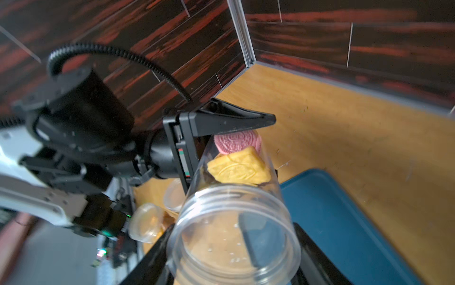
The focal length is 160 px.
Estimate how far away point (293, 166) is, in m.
0.394
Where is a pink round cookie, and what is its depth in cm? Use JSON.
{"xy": [231, 143], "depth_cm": 13.4}
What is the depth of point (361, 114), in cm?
40.5
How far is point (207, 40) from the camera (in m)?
0.679
